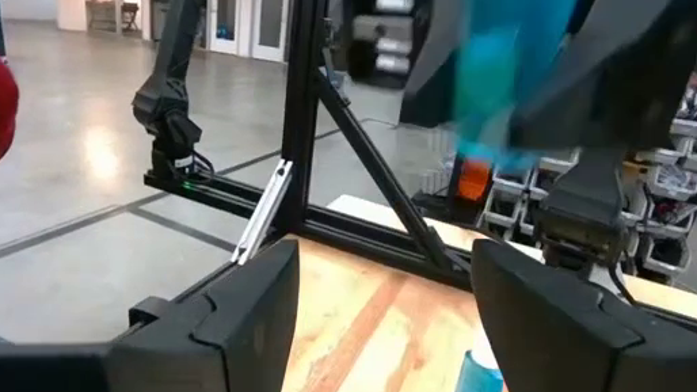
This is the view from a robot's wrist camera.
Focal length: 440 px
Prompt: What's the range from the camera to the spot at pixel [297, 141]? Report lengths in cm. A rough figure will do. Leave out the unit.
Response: 57

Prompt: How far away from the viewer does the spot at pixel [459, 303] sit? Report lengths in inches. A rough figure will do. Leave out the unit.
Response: 21

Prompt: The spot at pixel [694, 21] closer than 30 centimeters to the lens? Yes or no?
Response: yes

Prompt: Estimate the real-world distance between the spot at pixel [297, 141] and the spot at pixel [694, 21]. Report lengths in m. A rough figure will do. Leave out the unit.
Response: 0.47

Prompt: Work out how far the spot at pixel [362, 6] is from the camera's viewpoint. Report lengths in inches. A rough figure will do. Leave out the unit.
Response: 8

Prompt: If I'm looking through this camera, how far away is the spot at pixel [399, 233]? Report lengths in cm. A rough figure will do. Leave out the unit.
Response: 60

